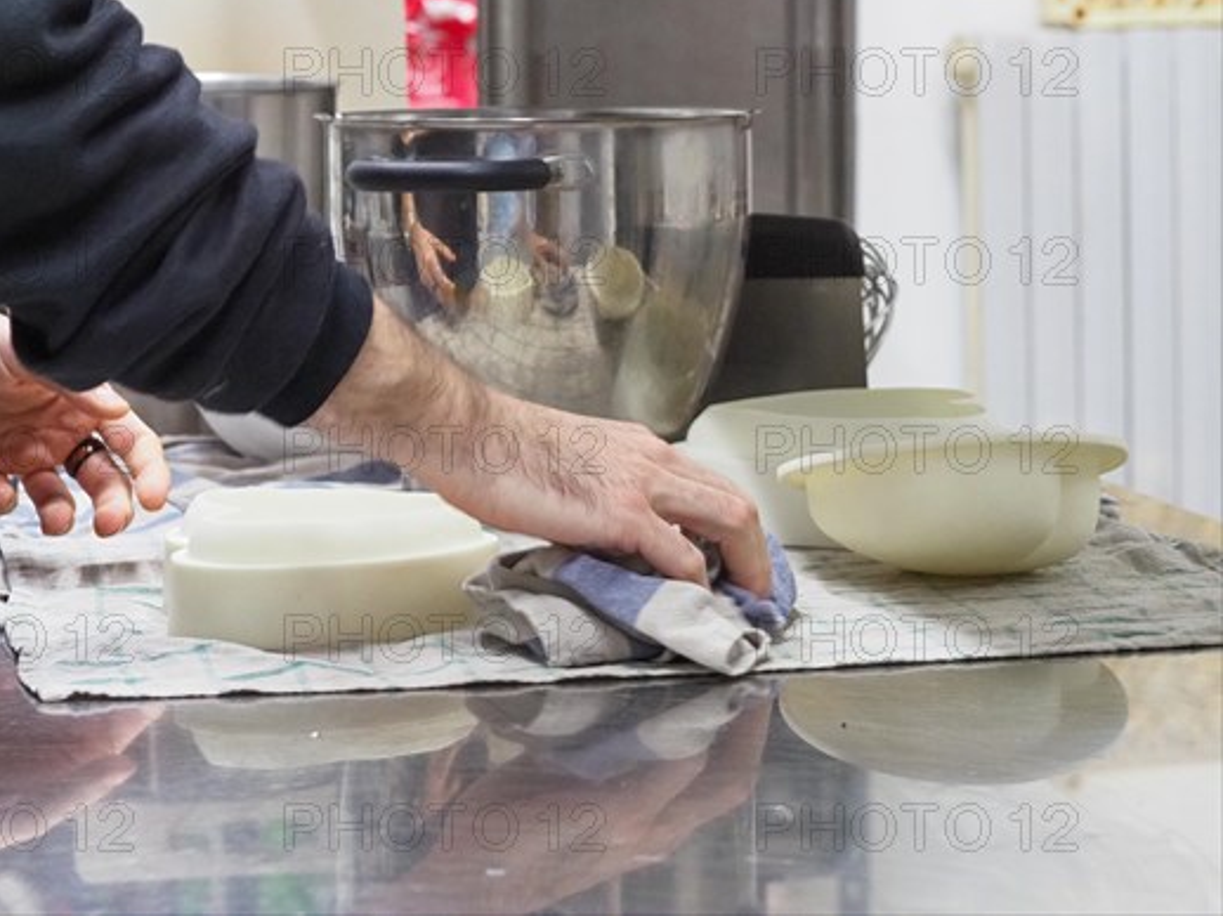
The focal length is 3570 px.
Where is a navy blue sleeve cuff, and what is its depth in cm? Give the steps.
Pixel: (329, 350)
Edges: (286, 423), (364, 282)
Size in the image = √((364 - 286)² + (423 - 282)²) = 161 px
Physical size ≈ 7.9 cm
Depth = focal length × physical size / size in the image = 3570 × 7.9 / 161 = 175.2 cm
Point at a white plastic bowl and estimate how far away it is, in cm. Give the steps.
Pixel: (962, 499)
Edges: (782, 480), (1099, 496)
Size in the image = √((1099 - 782)² + (496 - 480)²) = 317 px
Physical size ≈ 17.3 cm
Depth = focal length × physical size / size in the image = 3570 × 17.3 / 317 = 194.8 cm
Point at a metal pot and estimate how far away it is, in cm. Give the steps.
Pixel: (556, 246)
Edges: (329, 180), (735, 293)
Size in the image = √((735 - 329)² + (293 - 180)²) = 421 px
Physical size ≈ 26.5 cm
Depth = focal length × physical size / size in the image = 3570 × 26.5 / 421 = 224.7 cm
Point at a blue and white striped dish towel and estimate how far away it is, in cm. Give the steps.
Pixel: (629, 610)
Edges: (466, 591), (789, 619)
Size in the image = √((789 - 466)² + (619 - 591)²) = 324 px
Physical size ≈ 16.5 cm
Depth = focal length × physical size / size in the image = 3570 × 16.5 / 324 = 181.8 cm
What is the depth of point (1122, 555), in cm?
203.2
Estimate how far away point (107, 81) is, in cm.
161.4
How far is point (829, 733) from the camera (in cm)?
167.5
